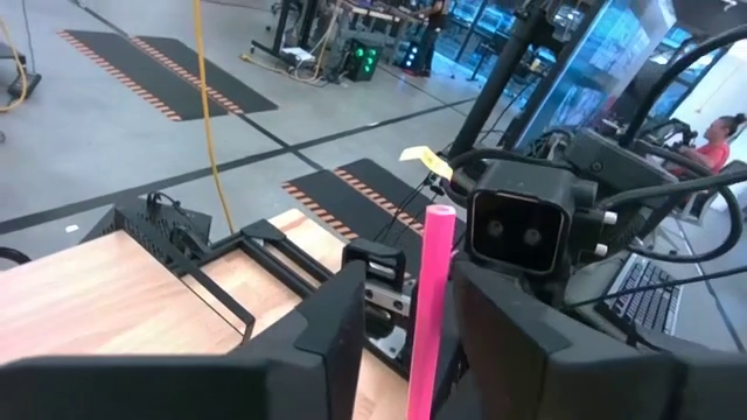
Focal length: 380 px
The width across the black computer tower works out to 36.2 centimetres.
